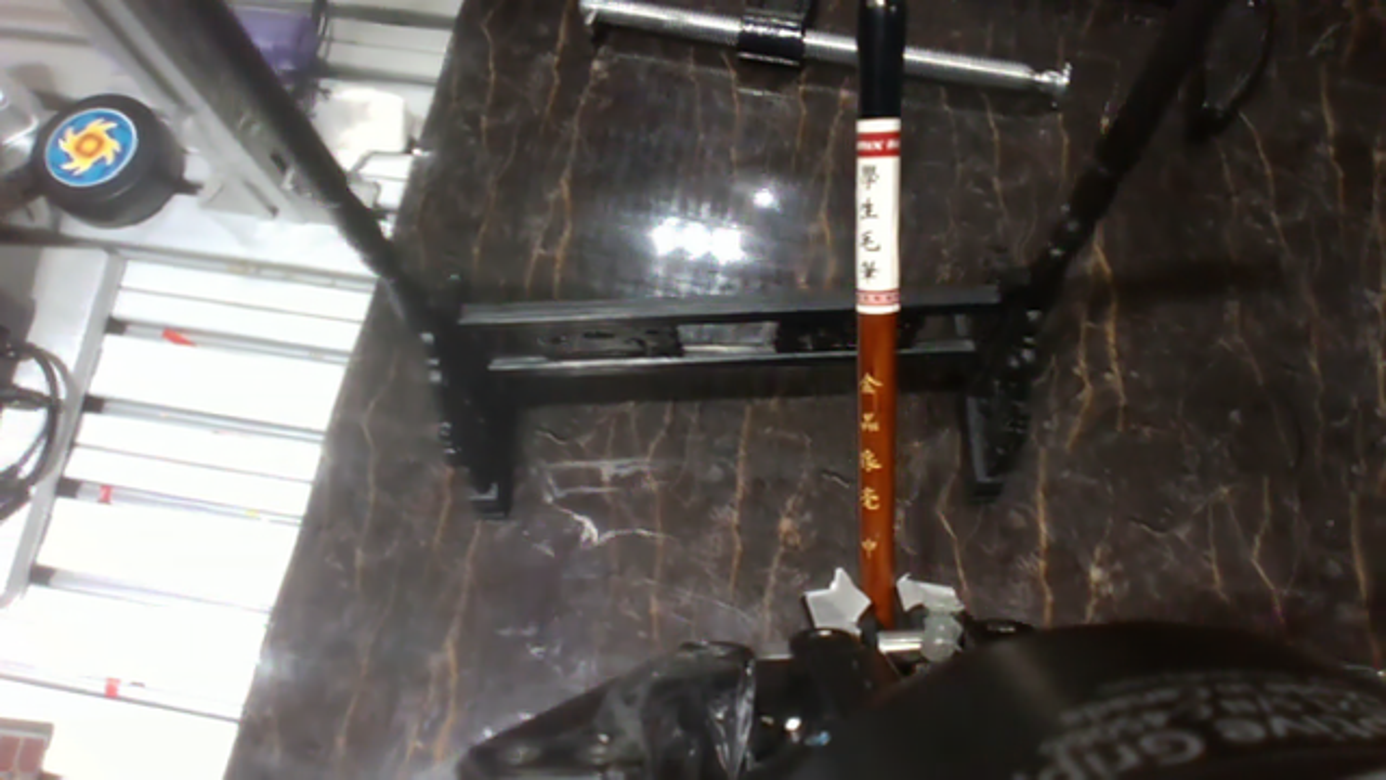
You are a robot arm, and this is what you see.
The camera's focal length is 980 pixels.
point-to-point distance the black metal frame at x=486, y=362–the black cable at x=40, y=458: 9.8 inches
